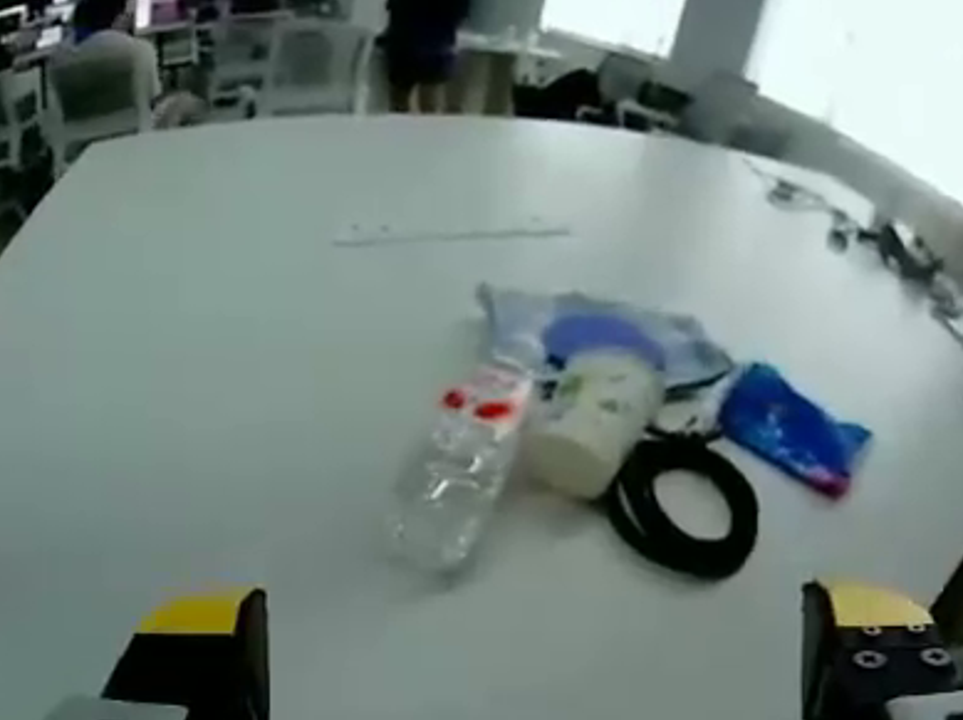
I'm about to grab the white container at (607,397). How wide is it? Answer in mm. 57 mm
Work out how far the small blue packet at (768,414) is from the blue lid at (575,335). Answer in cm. Approximately 17.9 cm.
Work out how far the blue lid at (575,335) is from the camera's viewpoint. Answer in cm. The blue lid at (575,335) sits about 44.2 cm away.
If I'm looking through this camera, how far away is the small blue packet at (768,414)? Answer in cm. The depth is 40.8 cm.
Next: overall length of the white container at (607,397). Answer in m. My estimate is 0.101 m.
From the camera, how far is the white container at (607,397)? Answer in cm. About 31.2 cm from the camera.
